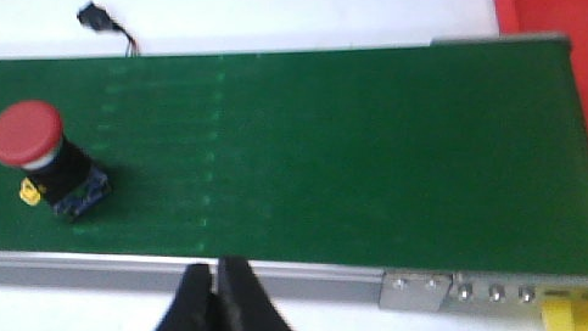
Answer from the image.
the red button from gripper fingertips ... 21.7 cm.
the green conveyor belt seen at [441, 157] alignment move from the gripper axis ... Right 12.2 cm, down 5.3 cm.
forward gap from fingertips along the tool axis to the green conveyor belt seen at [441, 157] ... 21.0 cm.
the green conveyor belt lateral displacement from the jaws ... Right 12.2 cm.
